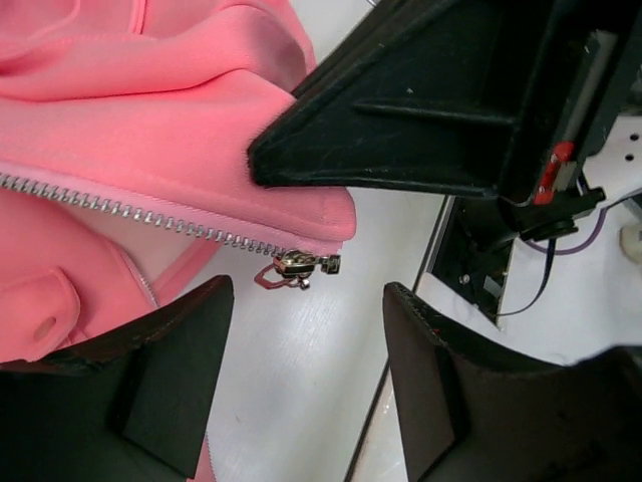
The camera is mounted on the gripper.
To reach the zipper teeth located at <120, 209>, the hand has to go left.
Distance from the claw tips to the metal zipper slider located at <299, 265> is estimated at 21 mm.
